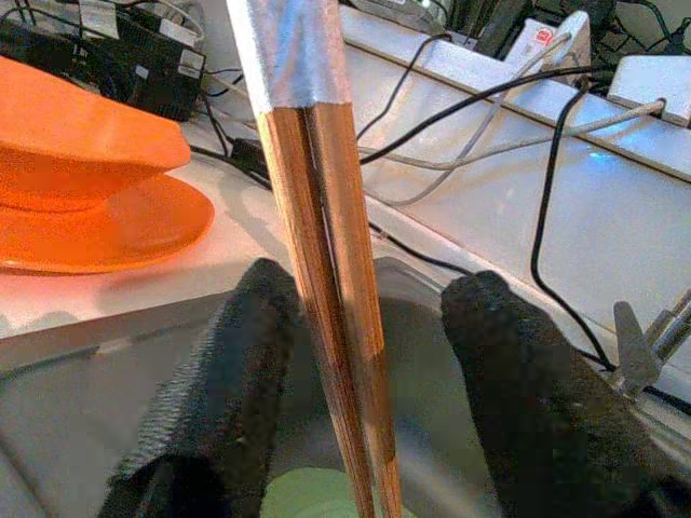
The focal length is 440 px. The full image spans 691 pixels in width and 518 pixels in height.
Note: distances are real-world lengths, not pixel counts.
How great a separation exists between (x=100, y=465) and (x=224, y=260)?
0.631 feet

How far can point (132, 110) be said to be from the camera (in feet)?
1.166

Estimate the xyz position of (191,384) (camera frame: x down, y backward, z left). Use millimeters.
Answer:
(19, -64, 23)

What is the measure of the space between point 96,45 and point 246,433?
27.30 inches

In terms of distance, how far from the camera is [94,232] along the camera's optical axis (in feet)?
0.852

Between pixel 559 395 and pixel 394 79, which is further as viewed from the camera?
pixel 394 79

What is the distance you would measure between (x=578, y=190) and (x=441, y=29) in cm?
24.0

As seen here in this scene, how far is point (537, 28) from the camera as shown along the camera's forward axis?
0.503 meters

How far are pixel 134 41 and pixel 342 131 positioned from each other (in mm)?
676

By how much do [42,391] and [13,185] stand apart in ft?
0.419

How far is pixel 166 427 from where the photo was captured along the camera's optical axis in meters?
0.058

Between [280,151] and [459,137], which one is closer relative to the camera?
[280,151]

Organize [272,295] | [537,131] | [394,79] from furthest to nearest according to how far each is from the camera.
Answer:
[394,79] > [537,131] > [272,295]

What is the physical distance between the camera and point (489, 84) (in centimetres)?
47.2

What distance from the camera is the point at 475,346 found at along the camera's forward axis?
0.087 metres

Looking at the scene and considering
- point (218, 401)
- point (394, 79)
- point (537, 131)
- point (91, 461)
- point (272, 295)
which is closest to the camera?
point (218, 401)

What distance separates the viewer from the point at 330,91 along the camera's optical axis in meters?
0.065

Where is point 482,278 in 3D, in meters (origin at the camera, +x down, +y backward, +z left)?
(0.006, -0.100, -0.032)

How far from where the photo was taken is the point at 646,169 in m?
0.421

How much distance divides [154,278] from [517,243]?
38.7 centimetres

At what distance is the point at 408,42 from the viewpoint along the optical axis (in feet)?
1.697

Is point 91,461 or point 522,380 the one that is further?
point 91,461

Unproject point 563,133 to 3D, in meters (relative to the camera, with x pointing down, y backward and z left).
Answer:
(-0.113, -0.403, -0.205)
